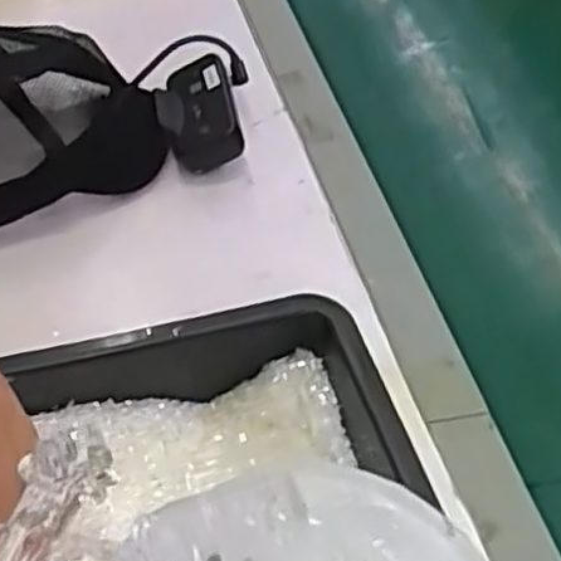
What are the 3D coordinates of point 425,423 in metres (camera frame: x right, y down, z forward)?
(0.083, 0.085, 0.519)

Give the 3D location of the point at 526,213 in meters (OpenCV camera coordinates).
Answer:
(0.173, -0.048, 0.652)

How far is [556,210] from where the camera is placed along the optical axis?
2.171 ft

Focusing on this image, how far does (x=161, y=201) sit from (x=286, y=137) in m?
0.115

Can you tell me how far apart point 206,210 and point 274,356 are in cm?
20.1

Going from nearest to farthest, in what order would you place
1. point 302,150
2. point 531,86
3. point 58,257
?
point 58,257, point 302,150, point 531,86

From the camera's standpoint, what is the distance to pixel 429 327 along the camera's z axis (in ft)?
1.902

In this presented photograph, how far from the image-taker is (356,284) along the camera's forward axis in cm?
60.0

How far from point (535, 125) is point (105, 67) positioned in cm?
35.1

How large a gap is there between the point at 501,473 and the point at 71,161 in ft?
1.121

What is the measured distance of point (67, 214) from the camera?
618 millimetres

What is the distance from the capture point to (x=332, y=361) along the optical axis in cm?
46.3

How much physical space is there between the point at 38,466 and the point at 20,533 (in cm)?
1.6

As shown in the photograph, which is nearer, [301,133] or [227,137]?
[227,137]

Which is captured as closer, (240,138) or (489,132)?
(240,138)

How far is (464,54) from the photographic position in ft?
2.583

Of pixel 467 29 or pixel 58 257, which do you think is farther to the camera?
pixel 467 29

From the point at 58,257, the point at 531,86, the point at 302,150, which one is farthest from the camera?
the point at 531,86

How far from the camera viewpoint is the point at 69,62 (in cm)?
64.3

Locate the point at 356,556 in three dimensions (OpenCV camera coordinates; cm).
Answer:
(1.9, 7.4, 23.0)

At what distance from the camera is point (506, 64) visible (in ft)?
2.589

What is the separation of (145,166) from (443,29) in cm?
33.3

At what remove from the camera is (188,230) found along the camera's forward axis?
62.7 cm
